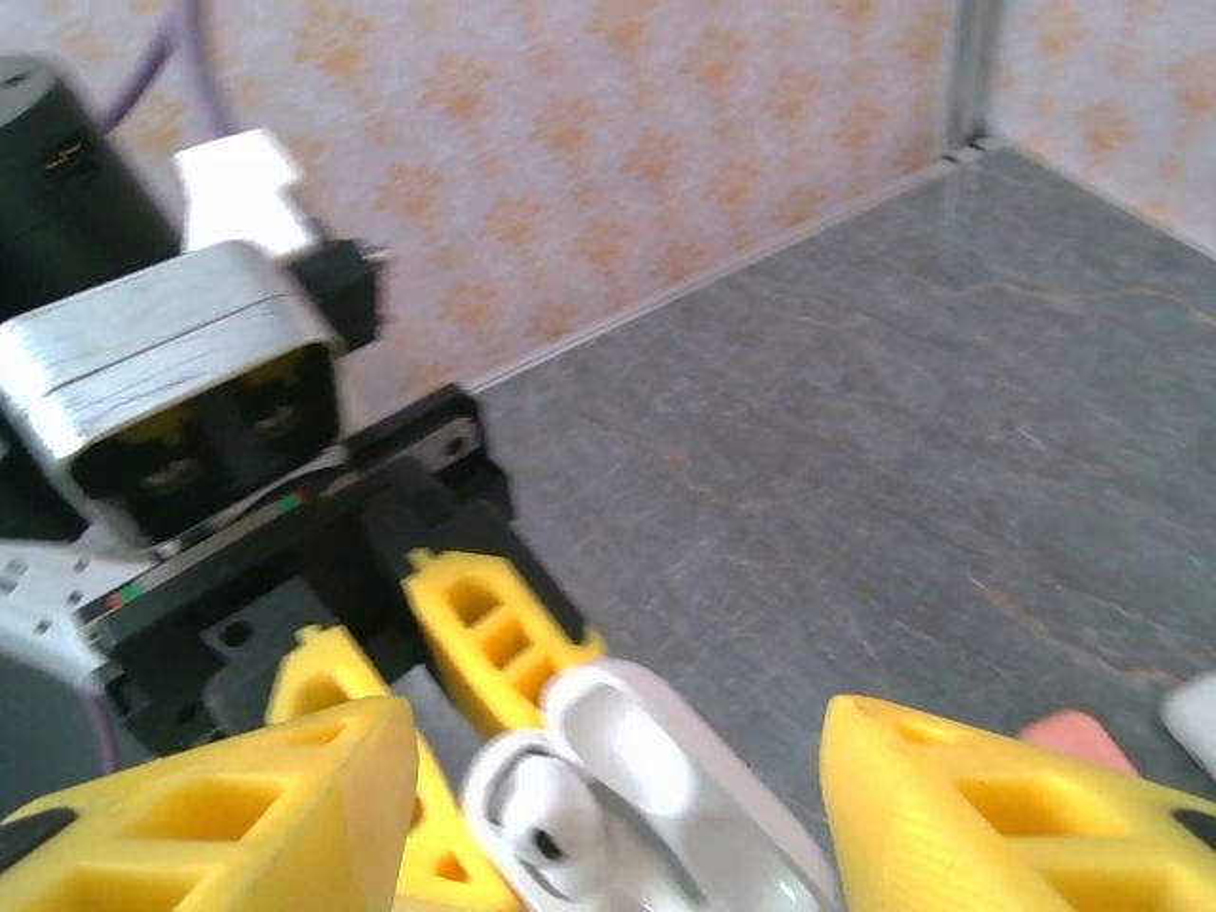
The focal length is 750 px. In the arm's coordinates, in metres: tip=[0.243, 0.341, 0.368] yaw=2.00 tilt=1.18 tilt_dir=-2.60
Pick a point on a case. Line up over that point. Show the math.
Case: pixel (665, 800)
Going straight down, the gripper lands at: (669, 803)
Error right in the picture ~ 0.000 m
Error up in the picture ~ 0.001 m
Picture right, in the arm's axes = (cos(yaw), sin(yaw)) = (cos(2.00), sin(2.00)) = (-0.416, 0.909)
Picture up, in the arm's axes = (-sin(yaw), cos(yaw)) = (-0.909, -0.416)
Move = error right * picture right + error up * picture up = 0.000 * (-0.416, 0.909) + 0.001 * (-0.909, -0.416) = (-0.001, 0.000) m
Goal = tip + move = (0.243, 0.341) + (-0.001, 0.000) = (0.242, 0.341) m
Distance to move = sqrt((-0.001)**2 + 0.000**2) = 0.001 m
Lined up before moving (within 0.02 m)? 0.001 < 0.02, so yes
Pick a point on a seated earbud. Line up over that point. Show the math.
Seated earbud: pixel (542, 827)
Going straight down, the gripper lands at: (669, 803)
Error right in the picture ~ -0.021 m
Error up in the picture ~ -0.003 m
Picture right, in the arm's axes = (cos(yaw), sin(yaw)) = (cos(2.00), sin(2.00)) = (-0.416, 0.909)
Picture up, in the arm's axes = (-sin(yaw), cos(yaw)) = (-0.909, -0.416)
Move = error right * picture right + error up * picture up = -0.021 * (-0.416, 0.909) + (-0.003) * (-0.909, -0.416) = (0.011, -0.018) m
Goal = tip + move = (0.243, 0.341) + (0.011, -0.018) = (0.254, 0.323) m
Distance to move = sqrt(0.011**2 + (-0.018)**2) = 0.021 m
Lined up before moving (within 0.02 m)? 0.021 >= 0.02, so no
